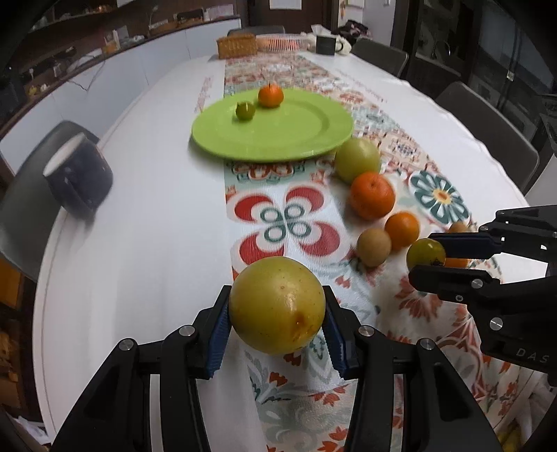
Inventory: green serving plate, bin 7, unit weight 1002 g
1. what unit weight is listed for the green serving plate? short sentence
The listed unit weight is 1002 g.
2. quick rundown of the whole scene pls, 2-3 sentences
A white table with a floral runner has a green plate and a scatter of round fruit on it, with dark chairs around it. A black gripper in the foreground has a yellow-orange round fruit between its jaws. A second black robot arm comes in from the right with a smaller yellow-green fruit.
3. How far off is the small green fruit at pixel (x=245, y=111) from whoever took this picture?
approximately 26.0 centimeters
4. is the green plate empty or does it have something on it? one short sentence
It has a couple of small round fruits on it.
5. What distance is the spot at (x=365, y=114) from the camera at?
approximately 30.4 centimeters
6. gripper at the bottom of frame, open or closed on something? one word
Closed
